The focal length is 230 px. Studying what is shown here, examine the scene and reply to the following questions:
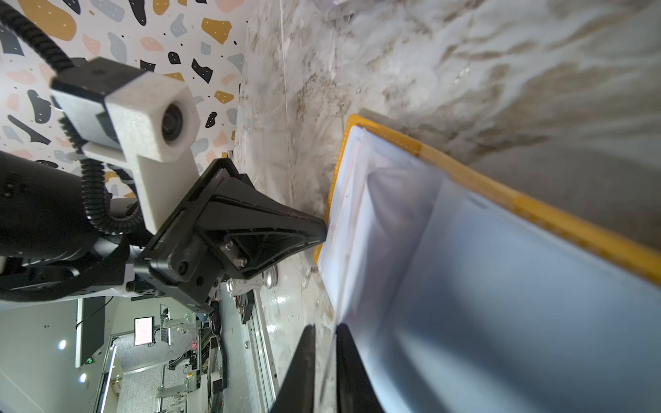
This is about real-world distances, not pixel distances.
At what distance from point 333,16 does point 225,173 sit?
135 mm

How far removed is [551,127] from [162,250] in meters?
0.176

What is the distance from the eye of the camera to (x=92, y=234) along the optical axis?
160 millimetres

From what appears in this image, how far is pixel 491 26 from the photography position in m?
0.077

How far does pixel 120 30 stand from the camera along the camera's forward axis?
16.61 inches

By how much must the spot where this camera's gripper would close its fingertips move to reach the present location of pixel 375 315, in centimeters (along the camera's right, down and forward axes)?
(2.6, 0.2, 2.1)

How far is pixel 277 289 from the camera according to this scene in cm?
26.3

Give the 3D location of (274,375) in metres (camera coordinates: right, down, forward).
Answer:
(-0.060, 0.188, 0.271)

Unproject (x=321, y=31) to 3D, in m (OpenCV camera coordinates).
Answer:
(-0.004, -0.125, 0.179)

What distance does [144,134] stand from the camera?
10.7 centimetres

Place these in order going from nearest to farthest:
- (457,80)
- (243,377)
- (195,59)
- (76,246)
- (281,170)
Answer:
(457,80), (76,246), (281,170), (243,377), (195,59)

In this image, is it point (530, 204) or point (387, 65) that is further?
point (387, 65)

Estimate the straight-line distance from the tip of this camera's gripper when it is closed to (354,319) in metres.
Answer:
0.034

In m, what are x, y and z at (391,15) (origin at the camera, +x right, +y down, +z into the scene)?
(0.033, -0.088, 0.116)

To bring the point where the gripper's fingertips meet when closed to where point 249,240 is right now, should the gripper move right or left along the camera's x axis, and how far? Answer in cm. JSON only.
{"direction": "left", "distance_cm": 5.5}

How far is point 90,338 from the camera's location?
2.400 ft

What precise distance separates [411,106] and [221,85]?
1.793 ft

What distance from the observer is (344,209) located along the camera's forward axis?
139mm

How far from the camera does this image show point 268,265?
0.176 metres

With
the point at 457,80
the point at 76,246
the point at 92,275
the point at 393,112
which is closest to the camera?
the point at 457,80

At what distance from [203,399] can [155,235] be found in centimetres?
99.1

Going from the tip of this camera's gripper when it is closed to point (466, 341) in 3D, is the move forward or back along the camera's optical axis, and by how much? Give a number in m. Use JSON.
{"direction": "back", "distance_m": 0.018}

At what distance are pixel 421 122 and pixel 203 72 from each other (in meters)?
0.556

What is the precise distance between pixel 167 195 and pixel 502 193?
17.0cm

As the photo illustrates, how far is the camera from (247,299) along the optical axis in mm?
354

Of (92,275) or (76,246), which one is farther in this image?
(92,275)

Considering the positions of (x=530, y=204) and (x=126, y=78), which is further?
(x=126, y=78)
